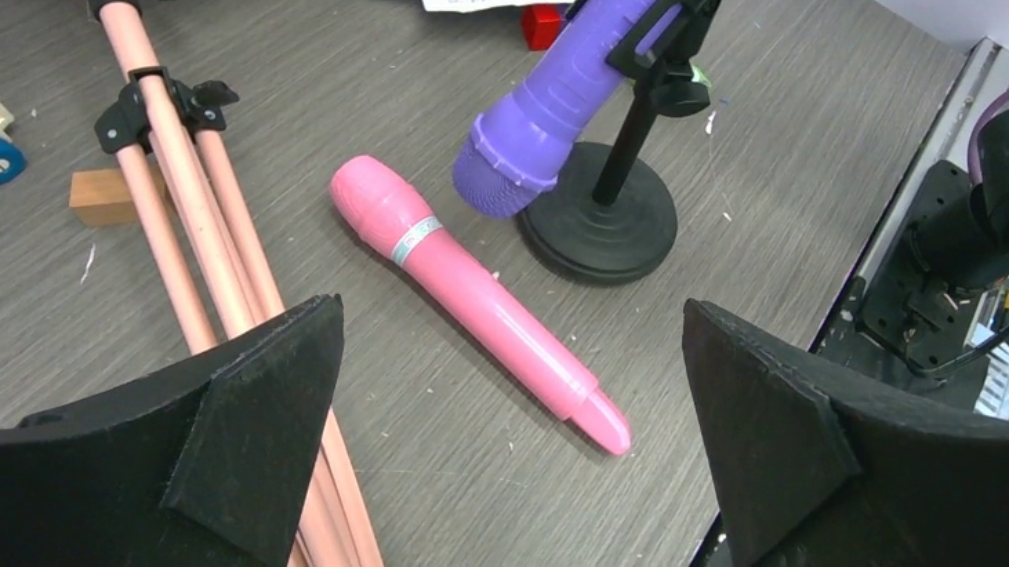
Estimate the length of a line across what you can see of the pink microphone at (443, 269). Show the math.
Real size ≈ 23.3 cm
Edge pixels: (341, 167), (625, 450)
Size in the image = √((625 − 341)² + (450 − 167)²) = 401 px
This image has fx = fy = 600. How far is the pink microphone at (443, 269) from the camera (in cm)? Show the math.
Depth = focal length × real size / size in the image = 600 × 23.3 / 401 = 34.9 cm
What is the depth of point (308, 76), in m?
0.438
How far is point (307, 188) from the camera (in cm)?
39.5
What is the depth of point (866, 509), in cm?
7.2
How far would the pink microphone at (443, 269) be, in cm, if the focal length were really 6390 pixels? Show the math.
Depth = focal length × real size / size in the image = 6390 × 23.3 / 401 = 371.3 cm
